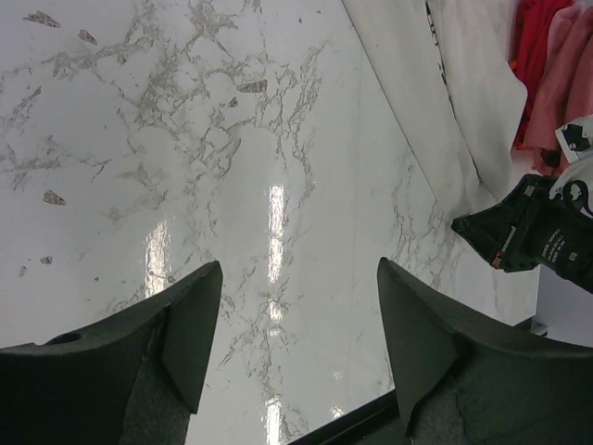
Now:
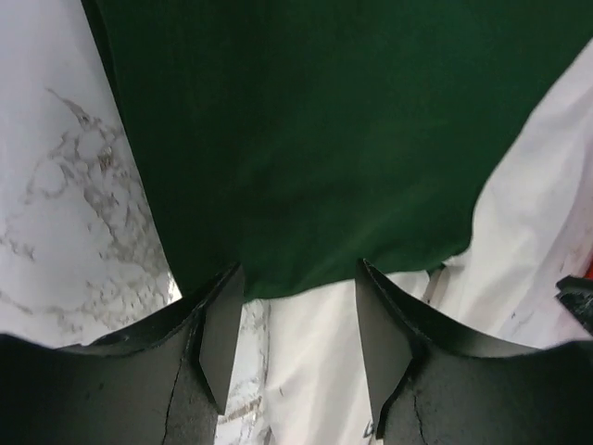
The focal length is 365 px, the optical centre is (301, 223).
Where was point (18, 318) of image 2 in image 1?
out of view
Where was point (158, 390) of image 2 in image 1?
on the gripper
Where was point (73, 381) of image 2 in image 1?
on the gripper
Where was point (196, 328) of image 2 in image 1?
on the gripper
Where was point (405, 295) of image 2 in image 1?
on the gripper
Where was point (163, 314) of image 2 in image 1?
on the gripper
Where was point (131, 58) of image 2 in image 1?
out of view
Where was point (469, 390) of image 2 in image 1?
on the gripper
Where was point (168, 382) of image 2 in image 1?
on the gripper
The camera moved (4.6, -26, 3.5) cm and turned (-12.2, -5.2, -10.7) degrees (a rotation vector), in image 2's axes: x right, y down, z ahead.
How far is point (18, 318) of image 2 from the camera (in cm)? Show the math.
In image 1: out of view, so can't triangulate
Estimated depth ≈ 12.5 cm
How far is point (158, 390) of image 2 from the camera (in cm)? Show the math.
In image 1: it moves with the camera, so can't triangulate
Estimated depth ≈ 6.1 cm
